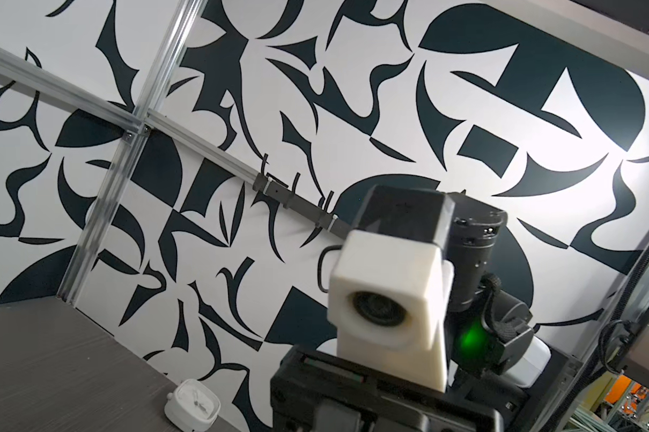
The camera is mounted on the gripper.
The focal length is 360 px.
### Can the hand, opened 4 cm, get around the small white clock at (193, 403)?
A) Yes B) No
B) No

